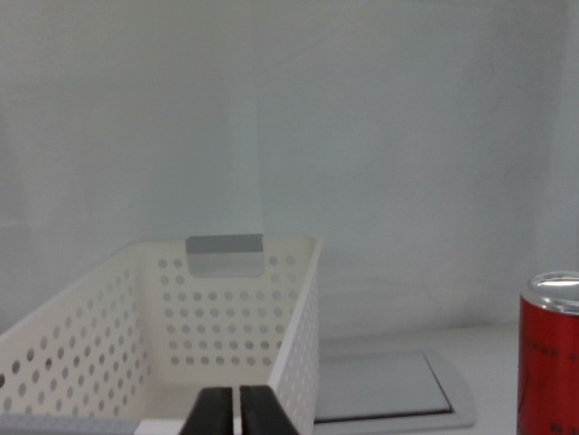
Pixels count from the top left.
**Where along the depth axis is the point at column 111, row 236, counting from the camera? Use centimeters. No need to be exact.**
approx. 53 centimeters

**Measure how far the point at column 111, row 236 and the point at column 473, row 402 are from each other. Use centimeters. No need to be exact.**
approx. 36 centimeters

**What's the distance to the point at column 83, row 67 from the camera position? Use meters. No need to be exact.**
approx. 0.48 meters

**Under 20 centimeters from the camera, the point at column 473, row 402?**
no

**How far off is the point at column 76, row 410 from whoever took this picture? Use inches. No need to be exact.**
approx. 14 inches

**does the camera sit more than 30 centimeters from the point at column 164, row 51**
yes

